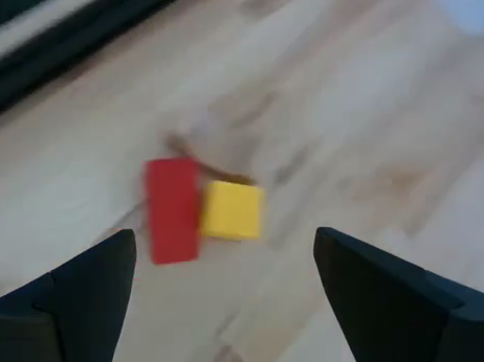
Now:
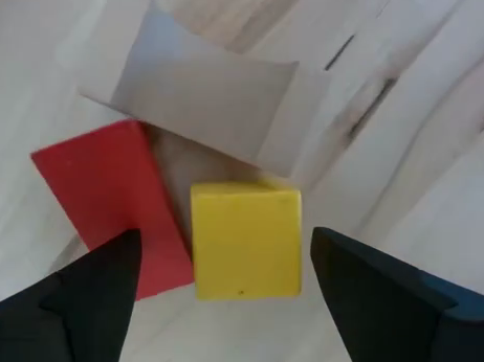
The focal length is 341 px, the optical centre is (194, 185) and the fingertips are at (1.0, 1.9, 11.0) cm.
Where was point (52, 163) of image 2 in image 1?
[155, 169]
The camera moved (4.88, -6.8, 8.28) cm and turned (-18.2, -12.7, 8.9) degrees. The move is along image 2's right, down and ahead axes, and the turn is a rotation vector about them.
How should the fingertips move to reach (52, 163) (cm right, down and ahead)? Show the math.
Same point in image 1: (155, 169)
Lens distortion: small
Corrected for the turn = (155, 169) rotated by (18.2, 12.7, -8.9) degrees = (220, 56)
Disparity in x = 220 - 52 = 168 px
Pixels from centre = 220 - 194 = 26 px
Depth = (focal length * move right - pixels from centre * move ahead) / disparity = (341 * 4.88 - 26 * 8.28) / 168 = (1664.08 - 215.28) / 168 = 1448.8 / 168 = 8.6 cm
Right of the camera = (x - centre x) * depth / focal length = (52 - 194) * 8.6 / 341 = -3.6 cm
Down from the camera = (y - centre y) * depth / focal length = (163 - 185) * 8.6 / 341 = -0.6 cm
Offset = (right, down, depth) - fingertips = (-3.6, -0.6, 8.6) - (1.0, 1.9, 11.0) = (-4.6, -2.5, -2.4) cm
Between the fingers? no
